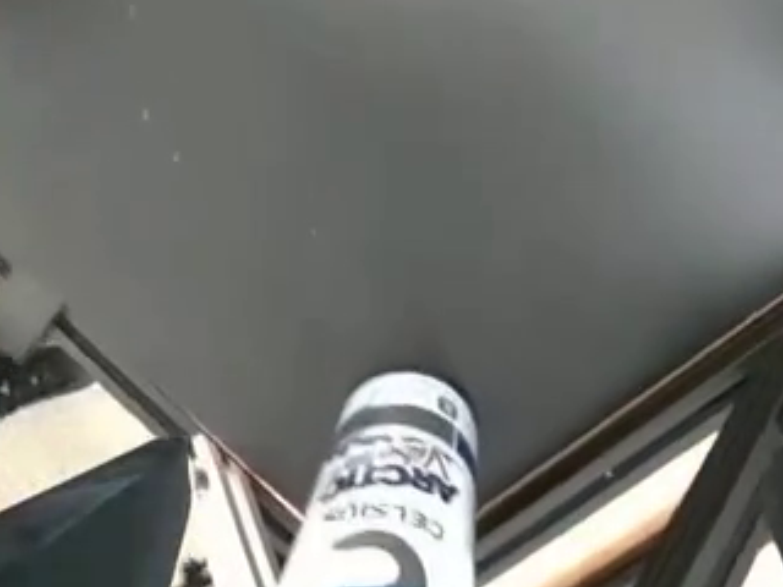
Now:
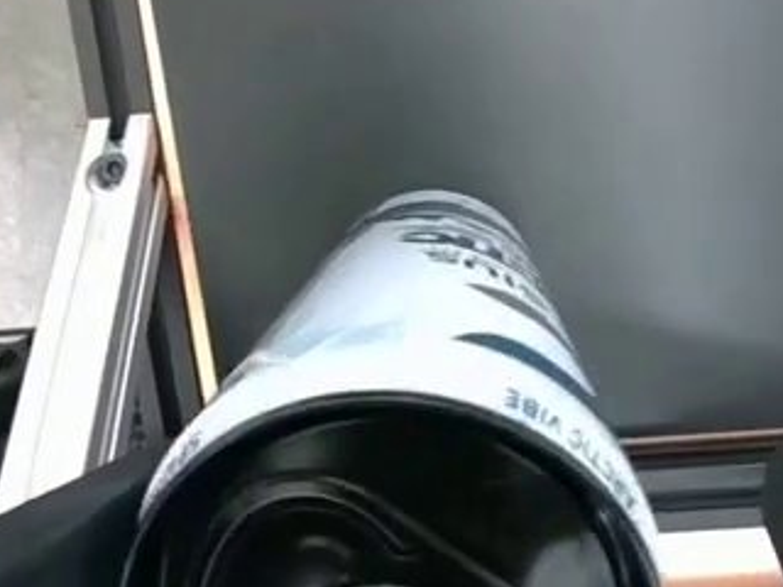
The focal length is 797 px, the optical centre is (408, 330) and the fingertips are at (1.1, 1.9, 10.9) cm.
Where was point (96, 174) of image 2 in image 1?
[198, 485]
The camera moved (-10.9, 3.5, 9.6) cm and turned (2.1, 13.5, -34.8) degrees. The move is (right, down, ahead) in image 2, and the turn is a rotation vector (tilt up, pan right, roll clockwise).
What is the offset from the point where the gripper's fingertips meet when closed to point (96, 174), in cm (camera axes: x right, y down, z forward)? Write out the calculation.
Same point in image 1: (198, 485)
Lens distortion: small
Corrected for the turn = (198, 485) rotated by (-2.1, -13.5, 34.8) degrees = (-79, 308)
Parallax in x = -79 - 96 = -175 px
Pixels from centre = -79 - 408 = -487 px
Depth = (focal length · move right - pixels from centre · move ahead) / parallax = (797 · (-10.9) - (-487) · 9.6) / (-175) = (-8687.3 - (-4675.2)) / (-175) = -4012.1 / (-175) = 22.9 cm
Right of the camera = (x - centre x) · depth / focal length = (96 - 408) · 22.9 / 797 = -9.0 cm
Down from the camera = (y - centre y) · depth / focal length = (174 - 330) · 22.9 / 797 = -4.5 cm
Offset = (right, down, depth) - fingertips = (-9.0, -4.5, 22.9) - (1.1, 1.9, 10.9) = (-10.1, -6.4, 12.0) cm
Between the fingers? no
